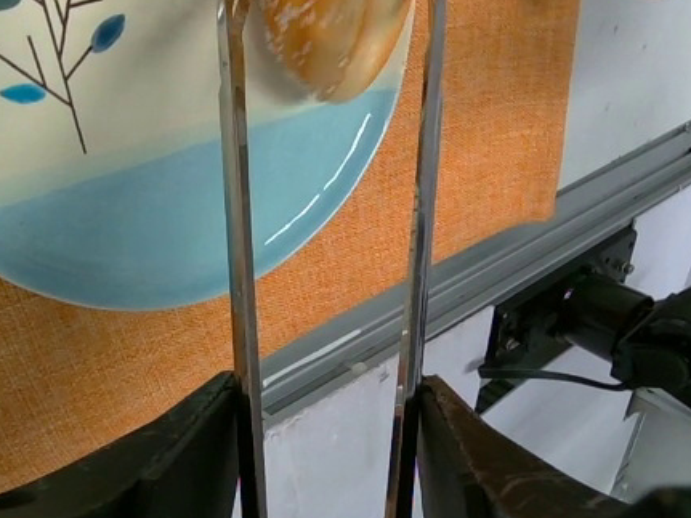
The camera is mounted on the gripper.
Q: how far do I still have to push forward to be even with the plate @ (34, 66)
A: 93 millimeters along the approach axis.
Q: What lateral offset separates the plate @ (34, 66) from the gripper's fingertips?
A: Roughly 90 millimeters left for the plate @ (34, 66).
